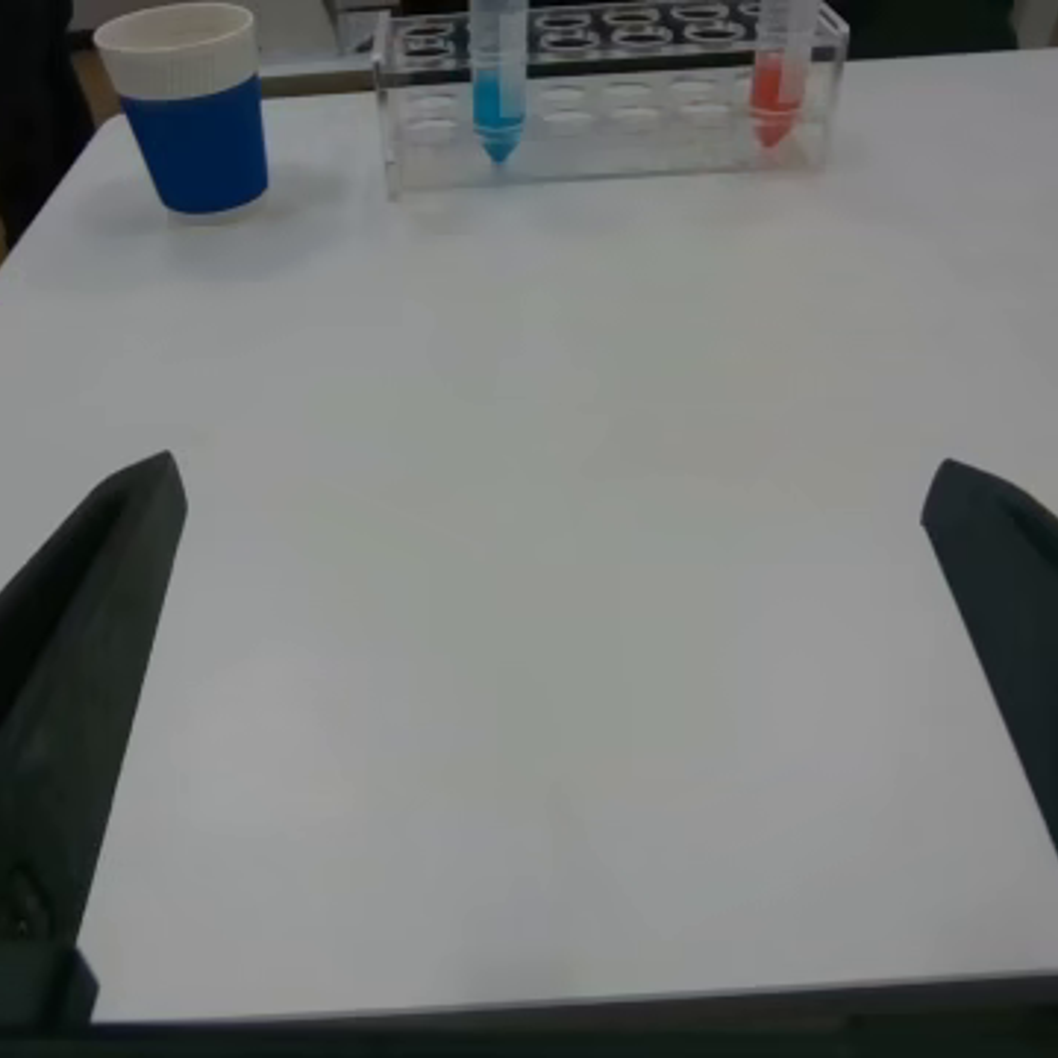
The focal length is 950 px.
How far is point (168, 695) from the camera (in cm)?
27.9
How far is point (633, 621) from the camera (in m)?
0.29
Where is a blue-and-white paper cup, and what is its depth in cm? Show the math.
Position in the image: (213, 145)
Edge pixels: (128, 116), (260, 104)
Span in the image = sqrt((260 - 128)^2 + (116 - 104)^2) = 133 px
True span: about 6.4 cm
Depth = focal length * true span / span in the image = 950 * 6.4 / 133 = 45.7 cm
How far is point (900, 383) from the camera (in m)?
0.37
